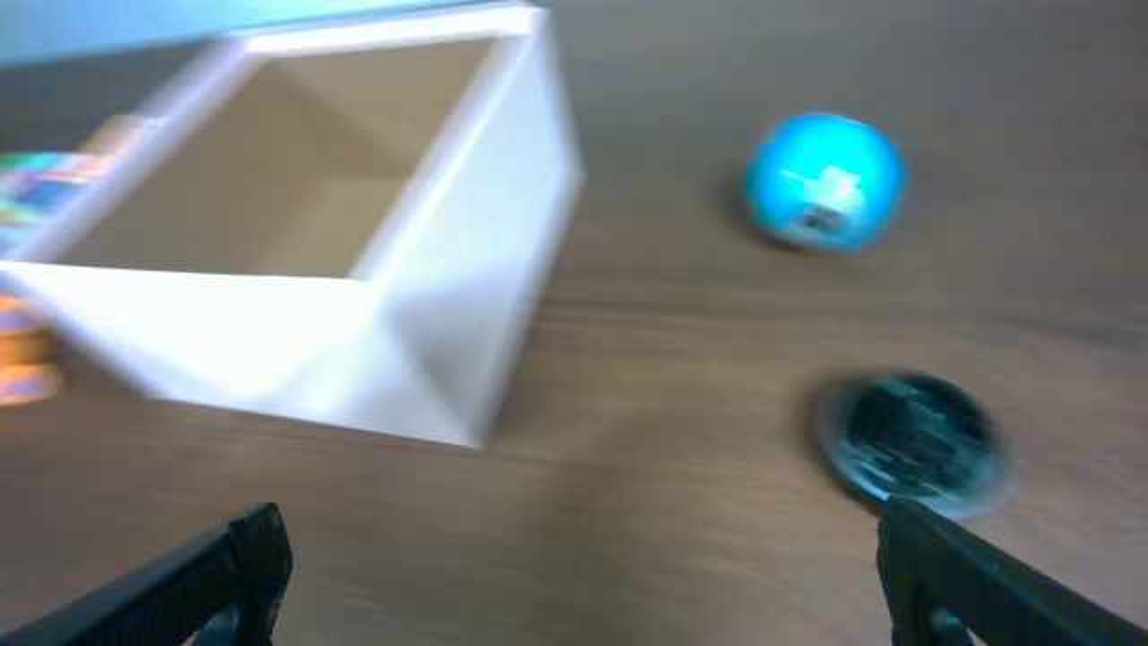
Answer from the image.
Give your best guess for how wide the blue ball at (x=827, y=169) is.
0.064 m
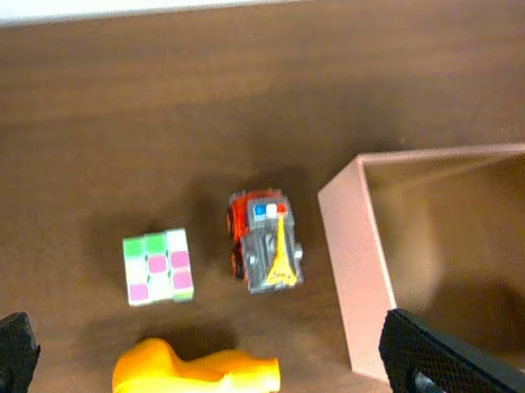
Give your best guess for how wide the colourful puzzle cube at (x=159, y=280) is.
0.054 m
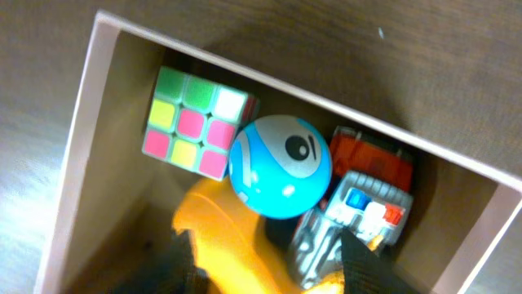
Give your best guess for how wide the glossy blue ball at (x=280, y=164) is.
0.055 m
